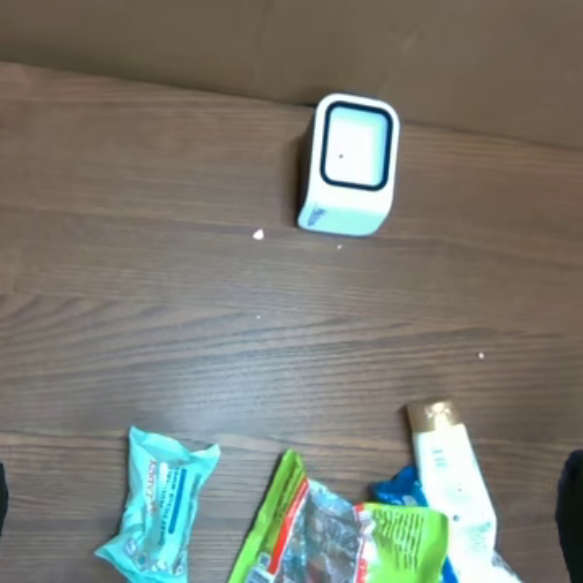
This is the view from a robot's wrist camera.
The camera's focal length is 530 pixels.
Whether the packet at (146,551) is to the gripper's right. no
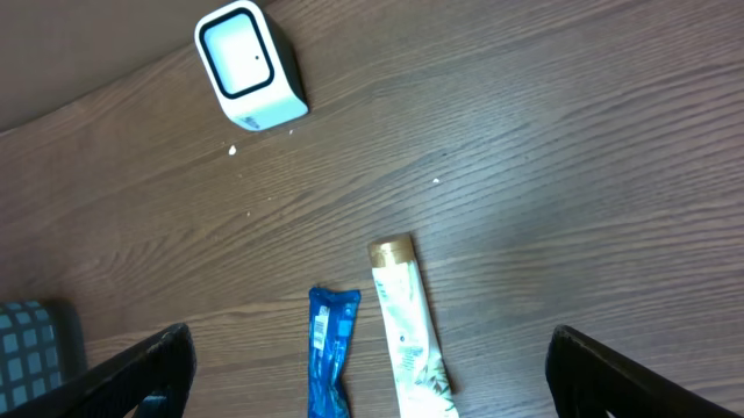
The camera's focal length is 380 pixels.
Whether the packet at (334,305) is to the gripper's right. no
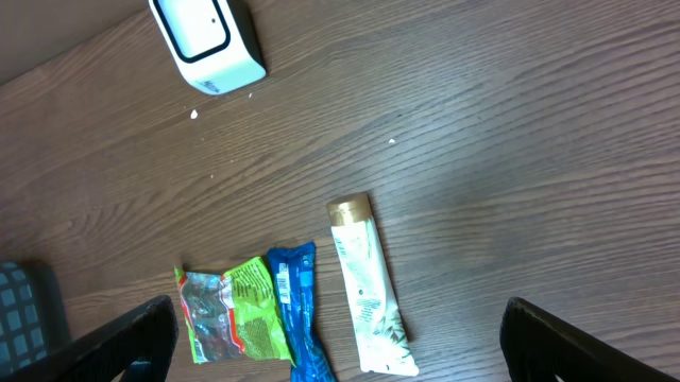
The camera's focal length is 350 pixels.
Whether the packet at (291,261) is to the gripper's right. no
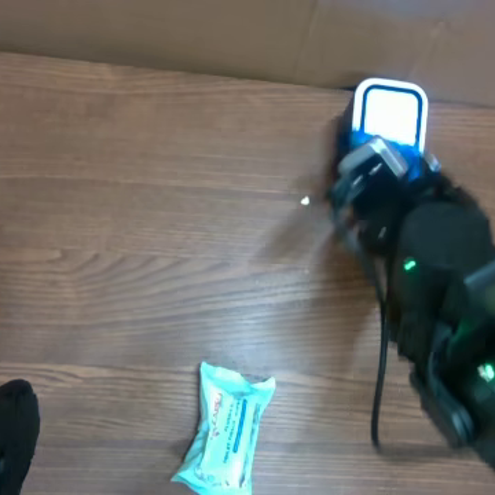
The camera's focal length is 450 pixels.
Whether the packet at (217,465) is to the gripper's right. no
